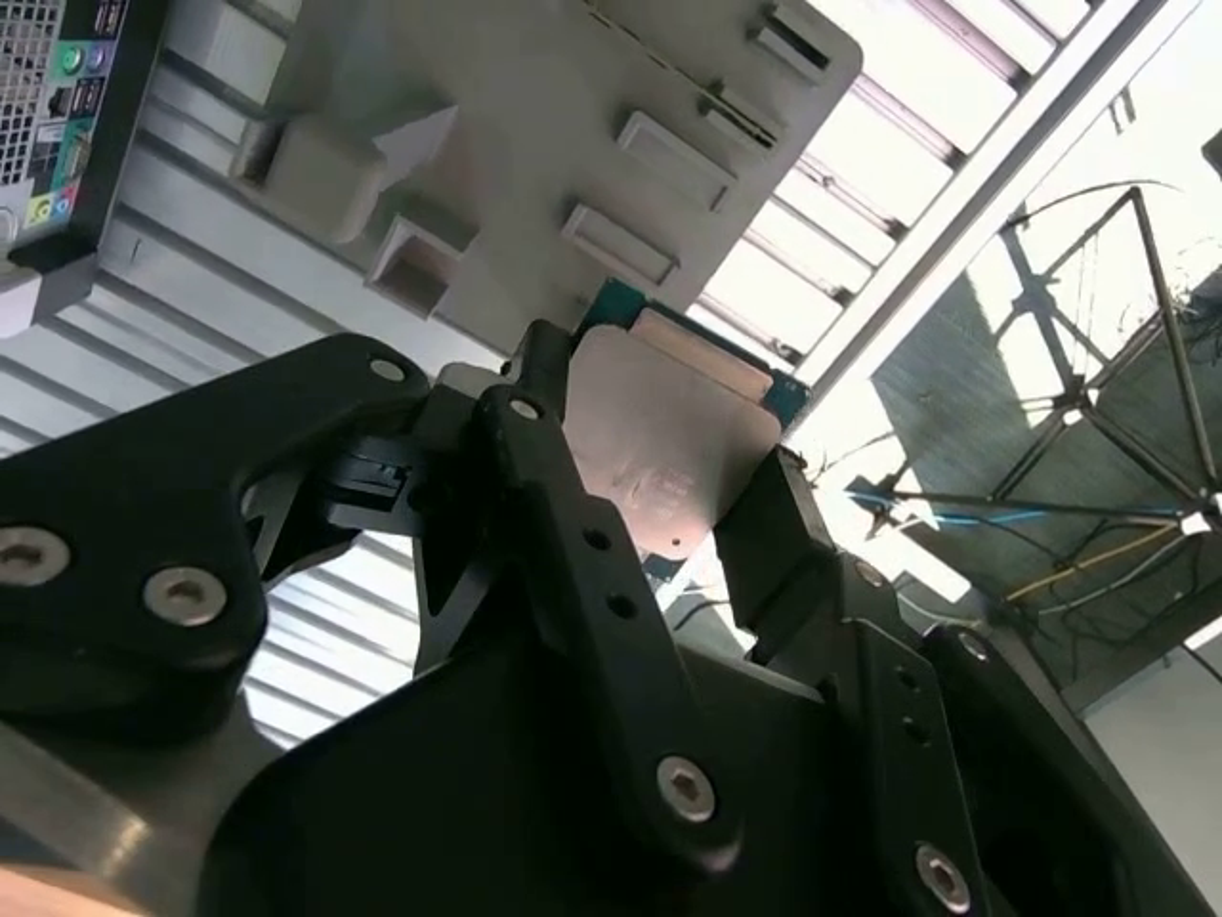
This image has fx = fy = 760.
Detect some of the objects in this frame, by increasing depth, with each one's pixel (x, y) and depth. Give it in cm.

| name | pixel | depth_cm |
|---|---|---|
| black metal frame | [552, 747] | 6.9 |
| black metal frame | [1079, 394] | 128.1 |

